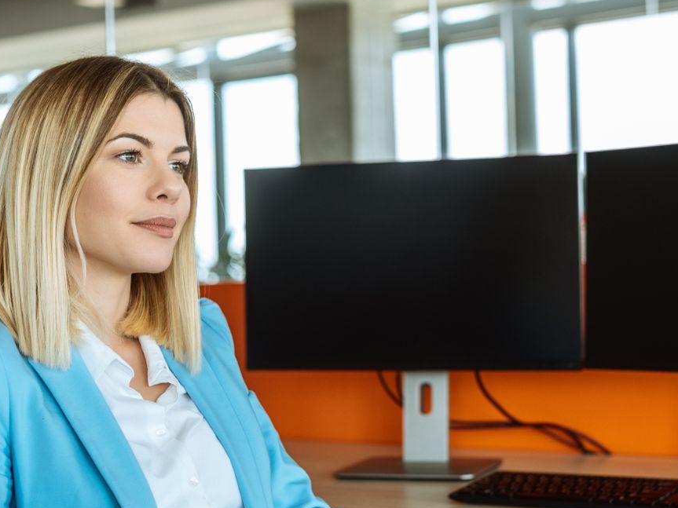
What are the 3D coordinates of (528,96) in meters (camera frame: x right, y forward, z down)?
(0.80, 5.39, -0.67)

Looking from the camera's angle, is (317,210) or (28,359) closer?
(28,359)

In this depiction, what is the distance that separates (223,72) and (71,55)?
9.32 ft

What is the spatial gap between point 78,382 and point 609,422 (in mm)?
1243

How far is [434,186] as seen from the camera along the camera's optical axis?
2.29m

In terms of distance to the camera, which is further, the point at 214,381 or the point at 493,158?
the point at 493,158

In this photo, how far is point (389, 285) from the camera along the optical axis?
7.61 feet

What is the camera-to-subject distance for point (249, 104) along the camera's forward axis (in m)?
4.45

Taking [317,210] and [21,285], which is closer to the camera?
[21,285]

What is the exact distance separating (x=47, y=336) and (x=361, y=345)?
0.92 meters

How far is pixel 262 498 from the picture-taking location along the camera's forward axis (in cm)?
163

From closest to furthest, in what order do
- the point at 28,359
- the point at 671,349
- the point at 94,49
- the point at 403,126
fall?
the point at 28,359 → the point at 671,349 → the point at 94,49 → the point at 403,126

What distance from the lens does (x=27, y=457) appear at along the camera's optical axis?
146 cm

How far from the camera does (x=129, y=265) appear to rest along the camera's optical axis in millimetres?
1641

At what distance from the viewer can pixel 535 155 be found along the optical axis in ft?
7.34

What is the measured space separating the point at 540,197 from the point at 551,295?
0.56ft

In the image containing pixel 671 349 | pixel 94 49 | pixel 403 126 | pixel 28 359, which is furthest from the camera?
pixel 403 126

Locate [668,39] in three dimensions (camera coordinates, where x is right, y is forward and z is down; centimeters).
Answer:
(145, 556, -94)

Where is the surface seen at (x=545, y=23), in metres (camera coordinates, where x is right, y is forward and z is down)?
(0.90, 5.52, -1.00)

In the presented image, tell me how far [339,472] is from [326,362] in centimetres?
20

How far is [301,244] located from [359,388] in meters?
0.50

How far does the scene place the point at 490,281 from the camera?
2239 millimetres

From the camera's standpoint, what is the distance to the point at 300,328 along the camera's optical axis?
7.84 ft
